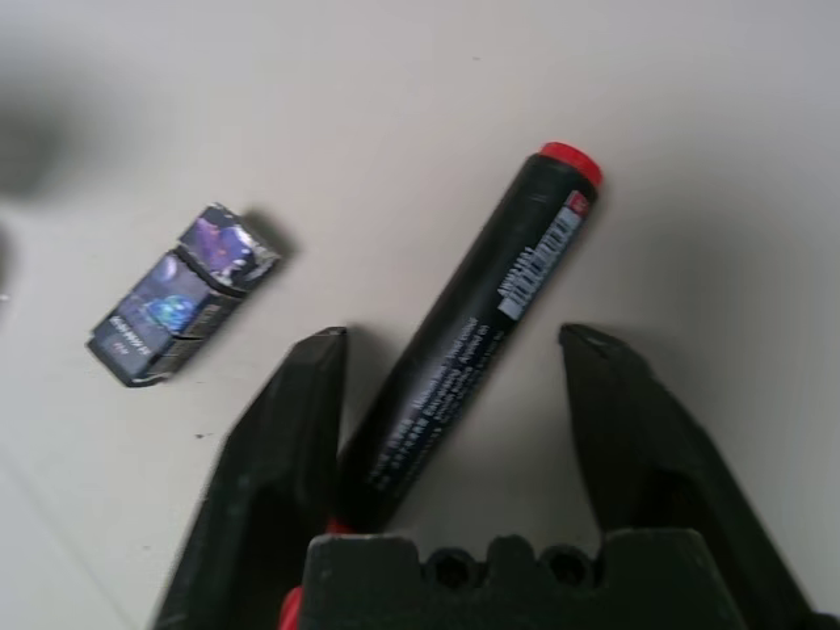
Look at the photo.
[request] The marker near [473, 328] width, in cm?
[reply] about 1.7 centimetres
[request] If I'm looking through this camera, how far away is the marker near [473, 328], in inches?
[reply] about 4.3 inches
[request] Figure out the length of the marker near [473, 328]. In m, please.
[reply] about 0.094 metres
